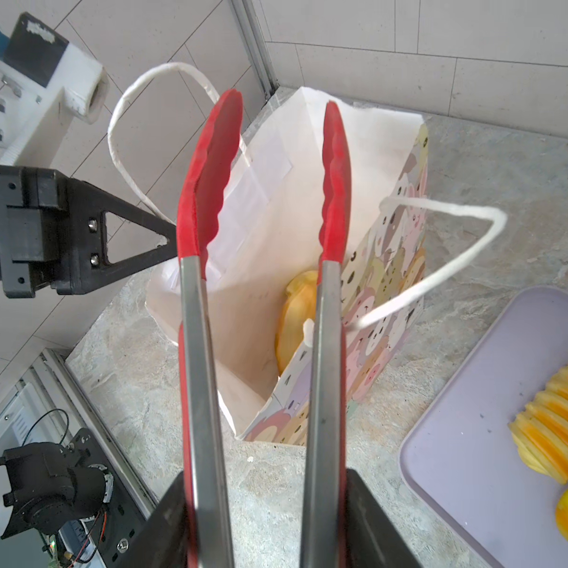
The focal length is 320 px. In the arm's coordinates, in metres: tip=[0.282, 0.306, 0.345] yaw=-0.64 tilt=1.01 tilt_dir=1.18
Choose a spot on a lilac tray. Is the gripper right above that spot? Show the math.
Lilac tray: at (466, 474)
Spot straight below the gripper: (261, 489)
Error right in the picture ≈ 0.103 m
Error up in the picture ≈ 0.013 m
Picture right, in the arm's axes = (cos(yaw), sin(yaw)) = (cos(-0.64), sin(-0.64)) = (0.802, -0.597)
Picture up, in the arm's axes = (-sin(yaw), cos(yaw)) = (0.597, 0.802)
Move = error right × picture right + error up × picture up = 0.103 × (0.802, -0.597) + 0.013 × (0.597, 0.802) = (0.090, -0.051) m
Target = tip + move = (0.282, 0.306) + (0.090, -0.051) = (0.372, 0.255) m
Distance to move = √(0.090² + (-0.051)²) = 0.103 m
Lined up (within 0.02 m)? 0.103 ≥ 0.02, so no
